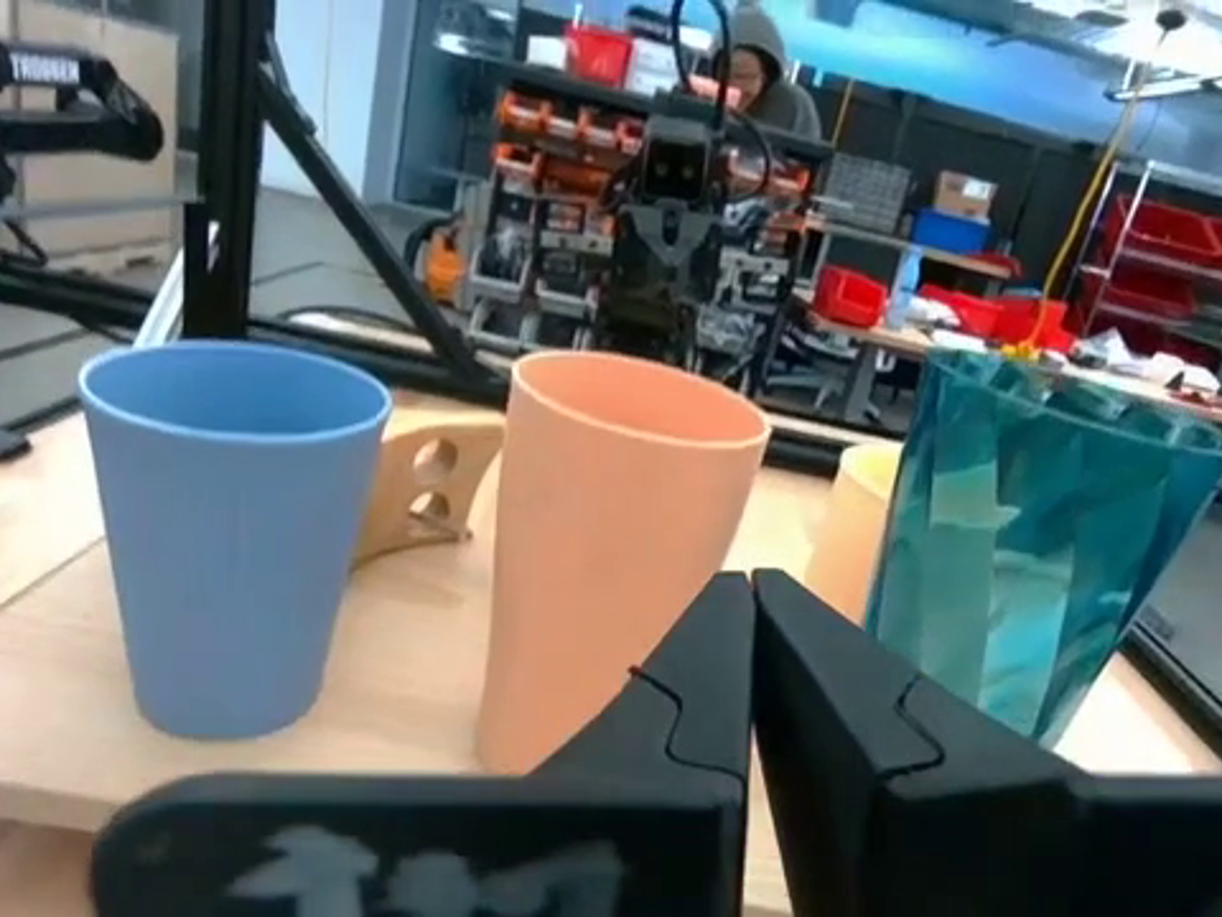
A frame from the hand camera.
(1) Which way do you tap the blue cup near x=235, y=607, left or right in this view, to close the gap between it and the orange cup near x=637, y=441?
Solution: Right
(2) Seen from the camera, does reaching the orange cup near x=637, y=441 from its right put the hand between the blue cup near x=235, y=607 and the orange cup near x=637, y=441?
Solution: No
